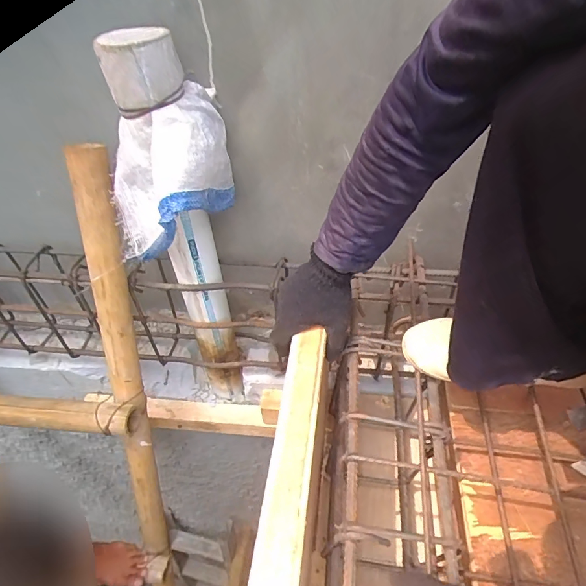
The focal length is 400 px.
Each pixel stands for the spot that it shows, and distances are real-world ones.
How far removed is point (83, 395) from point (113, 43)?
0.835m

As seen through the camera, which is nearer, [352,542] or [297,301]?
[352,542]

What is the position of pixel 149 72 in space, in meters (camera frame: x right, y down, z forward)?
(-0.162, -0.249, 0.456)

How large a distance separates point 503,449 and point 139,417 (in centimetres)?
62.3

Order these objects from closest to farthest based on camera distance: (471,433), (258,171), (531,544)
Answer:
(531,544) → (471,433) → (258,171)

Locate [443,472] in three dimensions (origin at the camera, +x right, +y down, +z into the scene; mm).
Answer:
(172, 206, 462)

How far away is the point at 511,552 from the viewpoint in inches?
18.62

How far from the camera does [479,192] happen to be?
0.334 metres

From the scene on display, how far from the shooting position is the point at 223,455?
118.6 cm

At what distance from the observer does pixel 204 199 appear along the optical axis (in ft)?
1.758

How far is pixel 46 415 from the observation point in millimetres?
735

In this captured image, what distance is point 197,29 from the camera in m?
0.539

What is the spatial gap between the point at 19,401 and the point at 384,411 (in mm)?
707

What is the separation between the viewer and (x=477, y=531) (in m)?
0.495

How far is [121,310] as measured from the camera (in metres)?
0.677

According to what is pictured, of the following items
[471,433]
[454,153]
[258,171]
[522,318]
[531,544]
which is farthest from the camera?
[258,171]

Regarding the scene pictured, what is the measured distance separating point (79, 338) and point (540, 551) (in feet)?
3.202

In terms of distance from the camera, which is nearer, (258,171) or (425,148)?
(425,148)

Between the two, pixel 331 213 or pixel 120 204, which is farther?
pixel 120 204

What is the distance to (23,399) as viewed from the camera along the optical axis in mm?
767

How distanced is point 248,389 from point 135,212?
0.477m

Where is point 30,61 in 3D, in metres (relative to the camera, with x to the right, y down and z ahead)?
(-0.367, -0.324, 0.565)

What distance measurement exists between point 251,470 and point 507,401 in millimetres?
868
